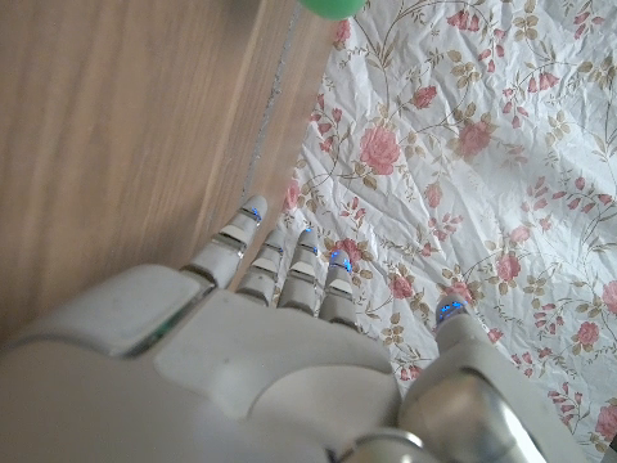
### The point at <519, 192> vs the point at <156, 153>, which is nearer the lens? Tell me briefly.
The point at <156, 153> sits closer.

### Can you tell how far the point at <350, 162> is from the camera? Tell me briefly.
I'd say 54.3 centimetres.

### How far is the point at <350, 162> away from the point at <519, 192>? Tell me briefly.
About 33.0 centimetres apart.

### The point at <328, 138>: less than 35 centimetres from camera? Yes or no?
no

